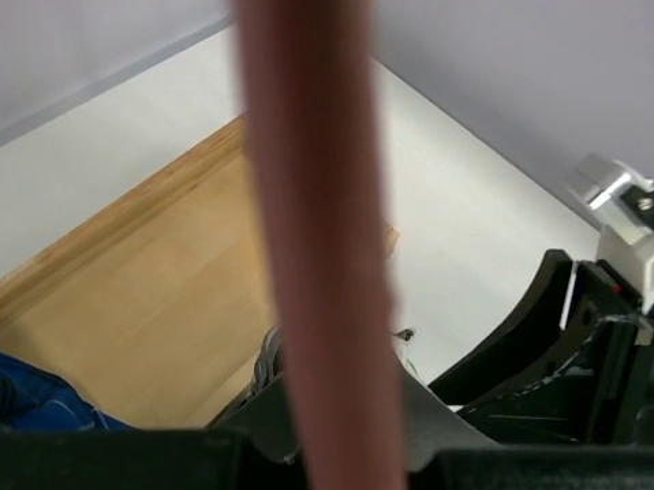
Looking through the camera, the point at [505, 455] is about 3.2 cm away.
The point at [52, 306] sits 54.3 cm from the camera.
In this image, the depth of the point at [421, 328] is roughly 58.8 cm.
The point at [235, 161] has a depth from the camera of 66.5 cm.
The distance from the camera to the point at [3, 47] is 60.0 cm.
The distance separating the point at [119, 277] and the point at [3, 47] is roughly 28.6 cm.
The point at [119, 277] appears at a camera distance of 56.8 cm.
